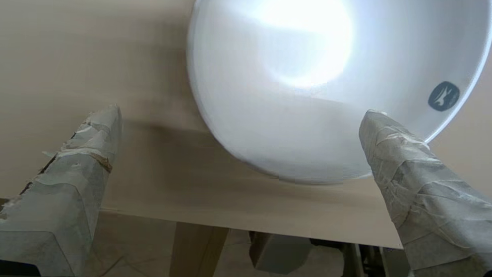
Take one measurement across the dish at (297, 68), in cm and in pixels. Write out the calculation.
Actual size: about 11.7 cm
Endpoints: (187, 68), (483, 68)
Size in the image = 483 - 187 = 296 px
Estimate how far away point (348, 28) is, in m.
0.170
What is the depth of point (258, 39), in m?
0.172
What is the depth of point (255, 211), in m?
0.230
